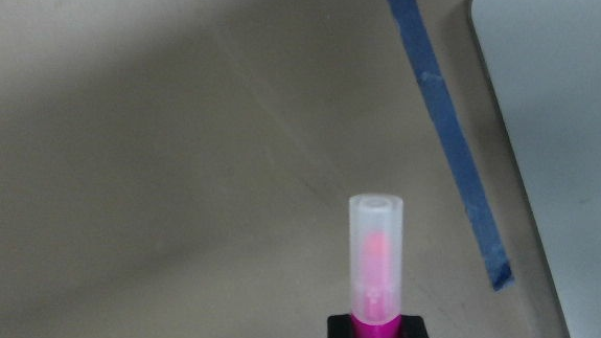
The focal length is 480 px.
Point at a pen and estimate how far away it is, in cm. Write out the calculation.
Pixel: (374, 213)
Endpoints: (351, 307), (399, 307)
Apparent size = 399 - 351 = 48 px
Actual size ~ 1.5 cm
Depth = focal length * actual size / apparent size = 480 * 1.5 / 48 = 15.0 cm
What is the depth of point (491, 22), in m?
0.178
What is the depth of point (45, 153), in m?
0.202
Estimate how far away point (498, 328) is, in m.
0.219
